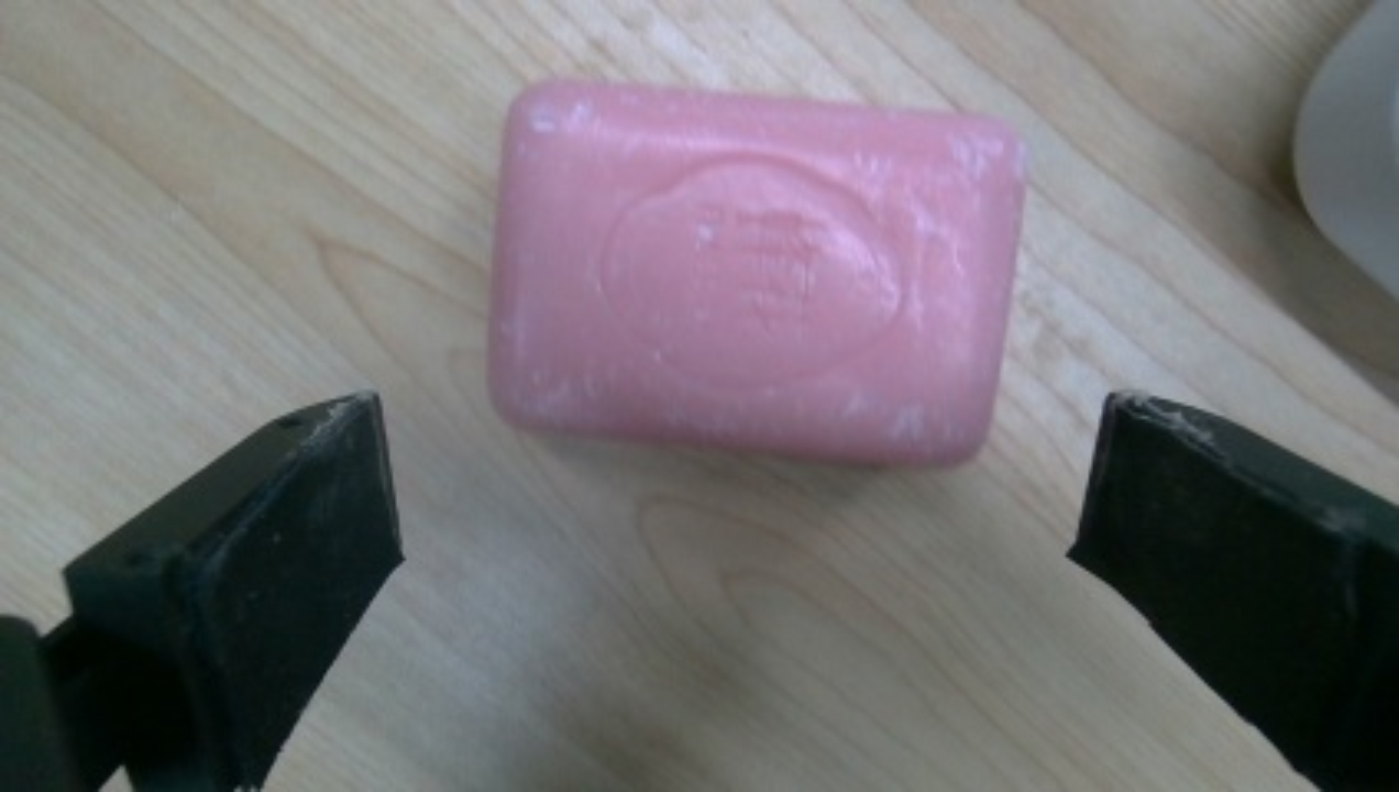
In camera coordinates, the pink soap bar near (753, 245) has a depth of 9.9 centimeters.
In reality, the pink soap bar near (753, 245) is 4.9 centimeters wide.
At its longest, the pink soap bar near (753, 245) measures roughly 7.2 centimeters.
